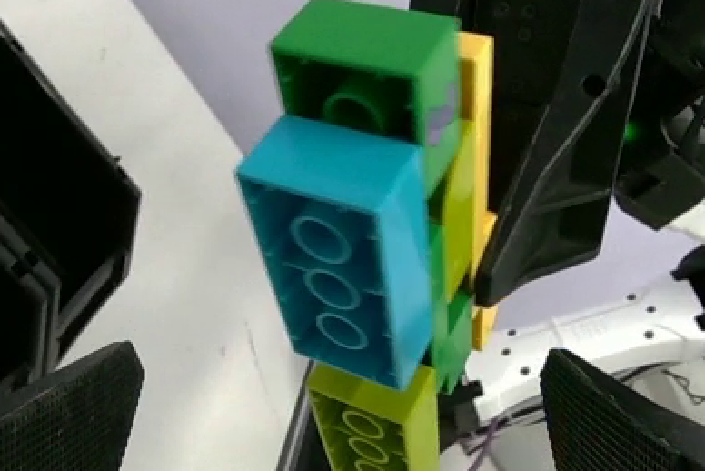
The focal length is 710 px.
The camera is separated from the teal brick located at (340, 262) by 0.142m.
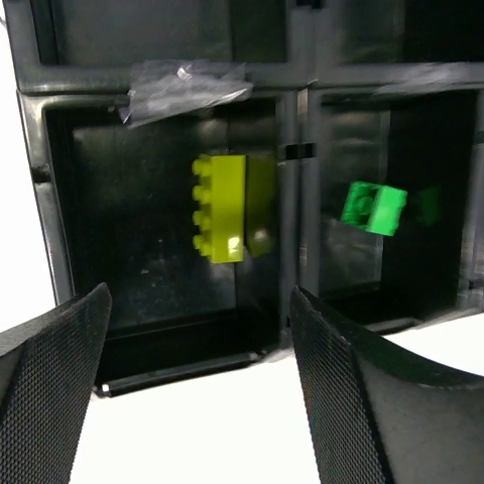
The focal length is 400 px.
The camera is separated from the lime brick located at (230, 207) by 0.223m.
